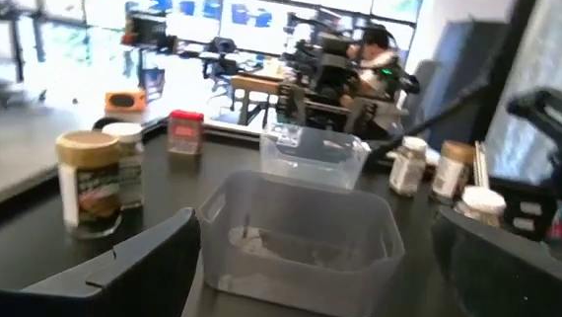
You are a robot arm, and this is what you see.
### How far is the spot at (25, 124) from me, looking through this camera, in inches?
117.5 in

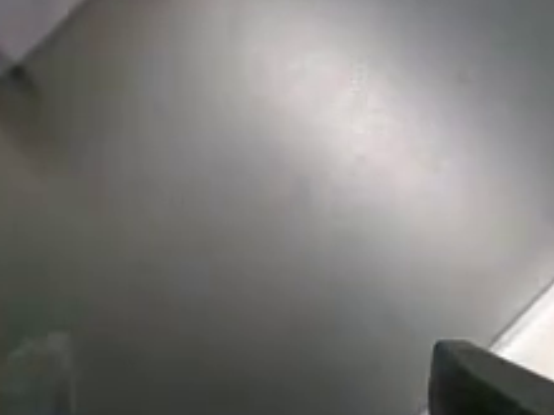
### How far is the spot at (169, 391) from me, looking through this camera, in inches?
11.0 in

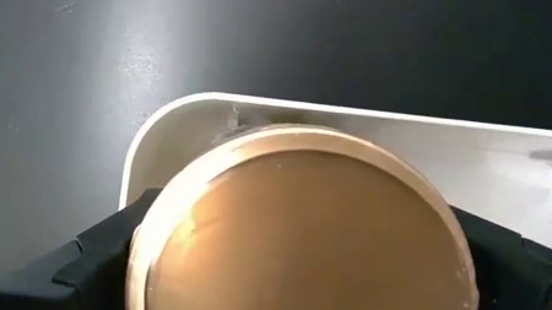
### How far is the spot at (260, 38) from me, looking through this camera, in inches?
7.6 in

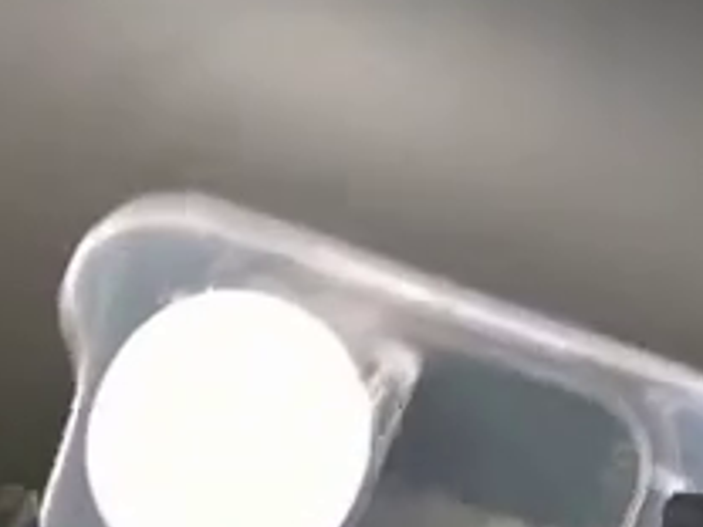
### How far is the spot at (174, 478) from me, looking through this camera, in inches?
7.2 in

